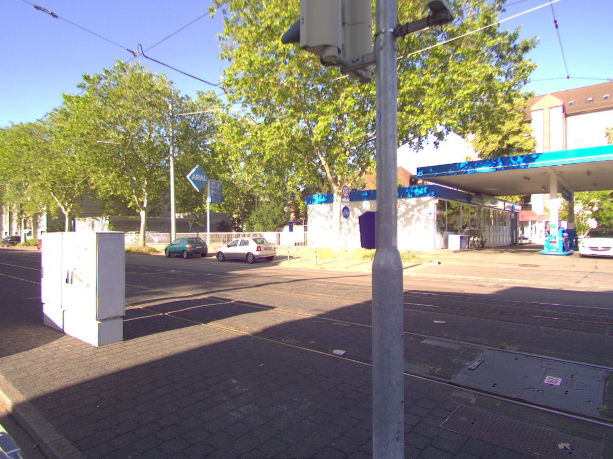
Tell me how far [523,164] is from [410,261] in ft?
26.0

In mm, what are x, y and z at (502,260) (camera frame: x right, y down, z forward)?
(9079, 1414, 18303)

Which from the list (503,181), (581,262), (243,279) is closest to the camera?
(243,279)

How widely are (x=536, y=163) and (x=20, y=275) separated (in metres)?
23.2

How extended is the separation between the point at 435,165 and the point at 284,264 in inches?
418

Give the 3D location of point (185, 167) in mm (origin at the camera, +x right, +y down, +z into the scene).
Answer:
(-10366, -5155, 32066)

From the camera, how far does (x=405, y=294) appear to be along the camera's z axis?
8.66 m

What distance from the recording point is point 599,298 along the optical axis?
8606 millimetres

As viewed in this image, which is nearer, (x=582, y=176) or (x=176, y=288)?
(x=176, y=288)

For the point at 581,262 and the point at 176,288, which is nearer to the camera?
the point at 176,288

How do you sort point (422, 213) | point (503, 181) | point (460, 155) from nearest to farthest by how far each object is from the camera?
point (422, 213) → point (503, 181) → point (460, 155)

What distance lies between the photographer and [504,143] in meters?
50.9

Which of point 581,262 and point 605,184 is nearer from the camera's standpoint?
point 581,262

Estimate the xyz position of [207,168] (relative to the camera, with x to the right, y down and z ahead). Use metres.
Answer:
(-8.51, -5.11, 32.21)

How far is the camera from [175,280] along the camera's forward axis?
11.4 meters

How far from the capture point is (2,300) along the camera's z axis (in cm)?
784

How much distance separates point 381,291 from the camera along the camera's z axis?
9.03m

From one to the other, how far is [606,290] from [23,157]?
47.1m

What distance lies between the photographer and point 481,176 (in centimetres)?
2340

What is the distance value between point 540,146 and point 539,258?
39430 mm

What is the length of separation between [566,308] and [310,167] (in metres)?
19.8

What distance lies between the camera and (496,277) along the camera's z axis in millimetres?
13779

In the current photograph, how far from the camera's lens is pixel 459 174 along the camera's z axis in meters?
22.2
